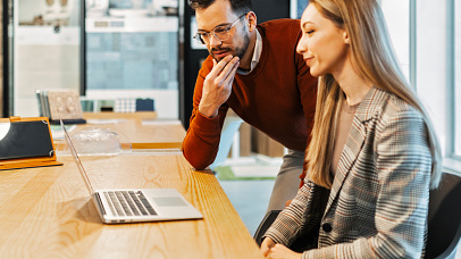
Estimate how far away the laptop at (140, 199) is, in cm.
134.3
